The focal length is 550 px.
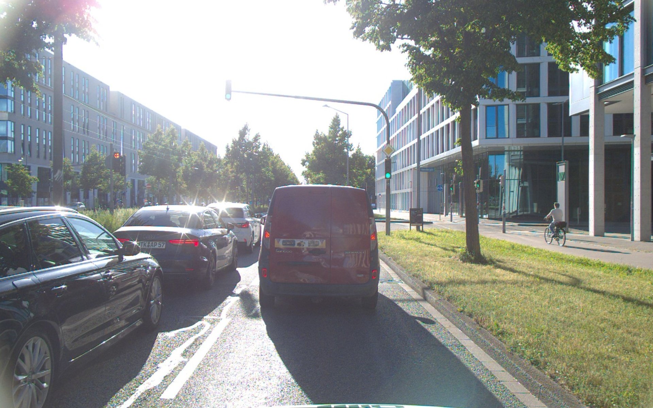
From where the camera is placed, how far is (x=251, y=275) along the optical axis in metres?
11.5

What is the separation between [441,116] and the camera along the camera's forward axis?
214ft

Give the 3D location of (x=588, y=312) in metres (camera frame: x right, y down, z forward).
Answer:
(3.42, 1.42, 7.30)

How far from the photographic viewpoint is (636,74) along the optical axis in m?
25.1

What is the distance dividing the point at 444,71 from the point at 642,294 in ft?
21.6

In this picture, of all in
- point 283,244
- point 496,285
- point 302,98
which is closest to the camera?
point 283,244

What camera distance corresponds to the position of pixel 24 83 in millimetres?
14922

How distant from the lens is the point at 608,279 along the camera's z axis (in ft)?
34.9

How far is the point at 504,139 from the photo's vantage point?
49061 millimetres

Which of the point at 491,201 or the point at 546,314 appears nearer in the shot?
the point at 546,314

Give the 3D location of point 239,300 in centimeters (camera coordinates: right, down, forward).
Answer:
(-143, 148, 853)

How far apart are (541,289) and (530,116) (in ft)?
141

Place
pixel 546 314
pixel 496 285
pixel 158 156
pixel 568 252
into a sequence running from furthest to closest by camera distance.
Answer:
pixel 158 156
pixel 568 252
pixel 496 285
pixel 546 314

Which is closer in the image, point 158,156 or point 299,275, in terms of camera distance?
point 299,275

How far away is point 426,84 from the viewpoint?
14.2 m

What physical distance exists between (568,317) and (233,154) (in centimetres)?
6268

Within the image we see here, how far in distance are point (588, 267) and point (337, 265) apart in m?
8.41

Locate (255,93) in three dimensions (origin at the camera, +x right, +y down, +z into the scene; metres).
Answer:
(-3.23, -4.35, 23.42)

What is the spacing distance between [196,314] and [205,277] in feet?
6.07

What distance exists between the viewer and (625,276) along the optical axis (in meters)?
11.5

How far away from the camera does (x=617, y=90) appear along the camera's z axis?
2718 cm

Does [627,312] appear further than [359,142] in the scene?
No

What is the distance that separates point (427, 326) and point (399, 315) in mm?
728
